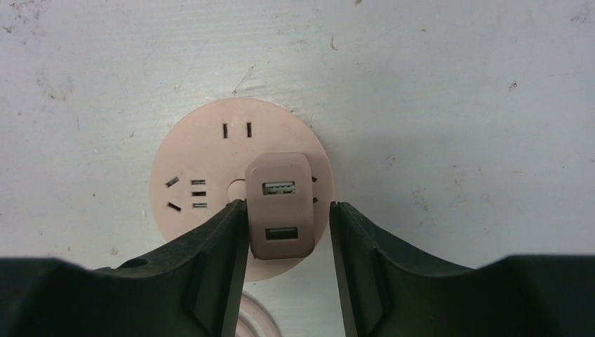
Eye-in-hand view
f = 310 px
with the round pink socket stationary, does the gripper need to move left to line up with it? yes
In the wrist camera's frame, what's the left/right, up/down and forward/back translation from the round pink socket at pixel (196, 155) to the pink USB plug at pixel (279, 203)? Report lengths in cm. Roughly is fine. right 5 cm, then down 2 cm, then back 3 cm
